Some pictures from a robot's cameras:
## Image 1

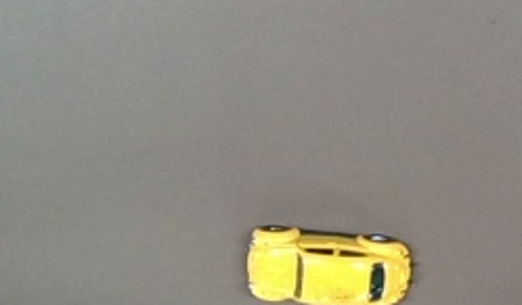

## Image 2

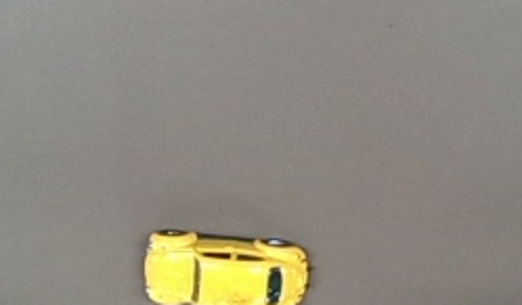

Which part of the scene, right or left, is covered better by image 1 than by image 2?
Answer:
Left
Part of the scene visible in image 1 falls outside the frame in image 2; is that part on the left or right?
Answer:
Left
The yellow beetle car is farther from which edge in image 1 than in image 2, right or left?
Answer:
Left
